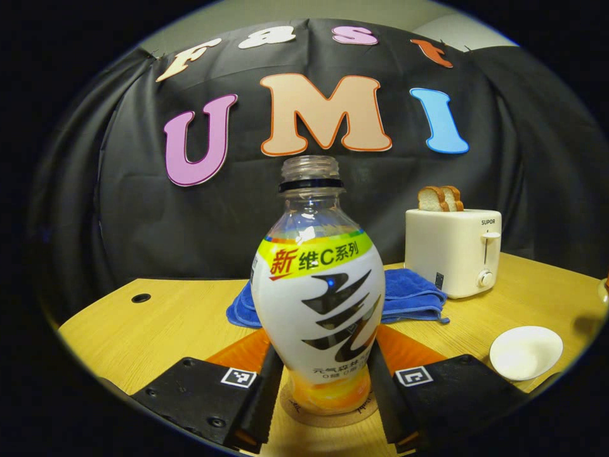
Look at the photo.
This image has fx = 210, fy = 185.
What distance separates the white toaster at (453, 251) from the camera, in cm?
Somewhere near 25.8 cm.

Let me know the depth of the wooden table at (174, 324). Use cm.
It's about 26.6 cm away.

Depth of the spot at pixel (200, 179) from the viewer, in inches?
22.2 in from the camera.

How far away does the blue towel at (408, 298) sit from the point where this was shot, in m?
About 0.262 m.

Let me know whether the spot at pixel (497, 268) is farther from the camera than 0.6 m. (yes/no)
No.

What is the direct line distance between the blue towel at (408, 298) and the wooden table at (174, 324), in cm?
Estimated: 39.6 cm.

